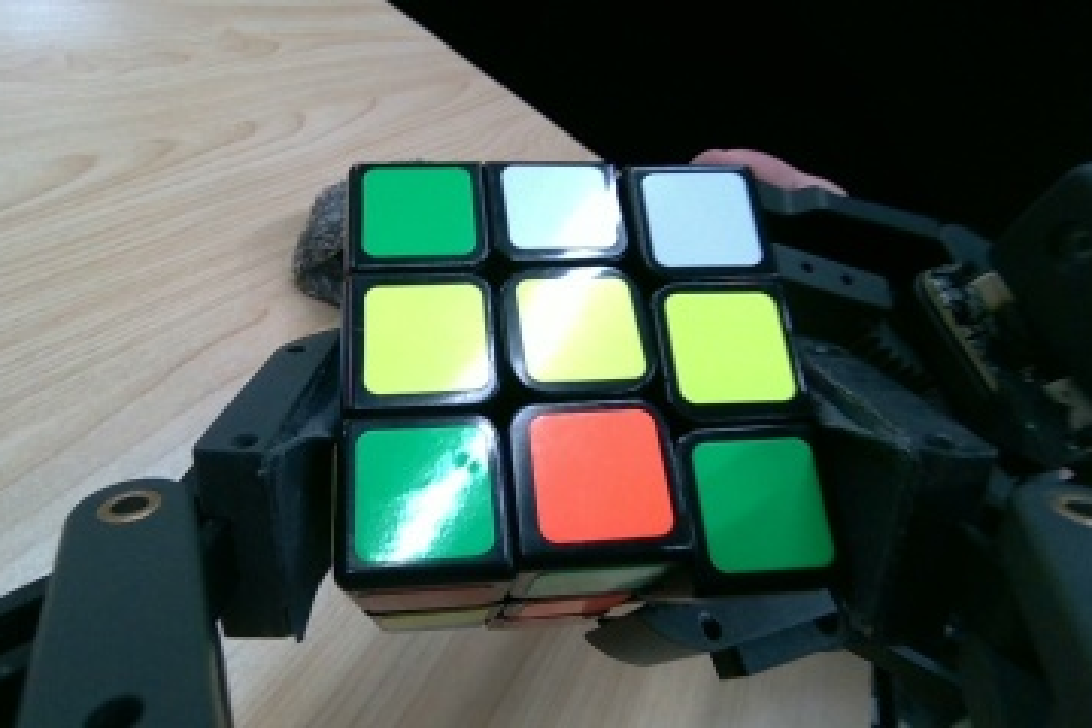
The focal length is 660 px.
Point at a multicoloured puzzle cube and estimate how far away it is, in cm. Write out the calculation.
Position in the image: (580, 474)
Edge pixels: (344, 395), (805, 395)
Apparent size = 805 - 344 = 461 px
Physical size ≈ 5.8 cm
Depth = focal length · physical size / apparent size = 660 · 5.8 / 461 = 8.3 cm
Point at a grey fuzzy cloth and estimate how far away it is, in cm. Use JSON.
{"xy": [316, 259], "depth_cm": 24.2}
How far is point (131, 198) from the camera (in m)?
0.242
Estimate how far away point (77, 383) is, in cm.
18.4
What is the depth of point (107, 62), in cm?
29.3
